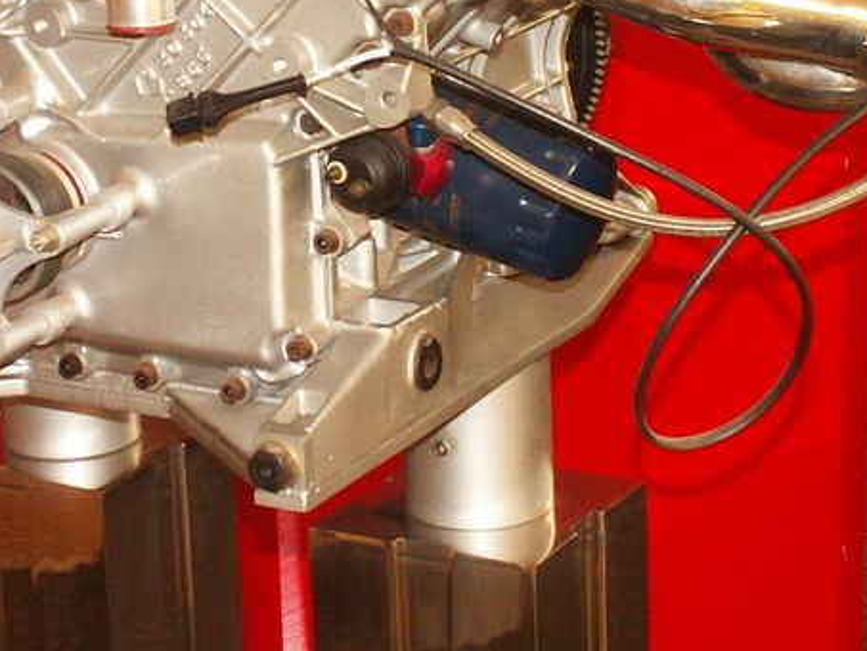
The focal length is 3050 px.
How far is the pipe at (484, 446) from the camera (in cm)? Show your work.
Edge pixels: (509, 379), (507, 541)
Real span ≈ 9.8 cm
Span in the image = √((509 − 507)² + (541 − 379)²) = 162 px
Distance = focal length × real span / span in the image = 3050 × 9.8 / 162 = 184.5 cm
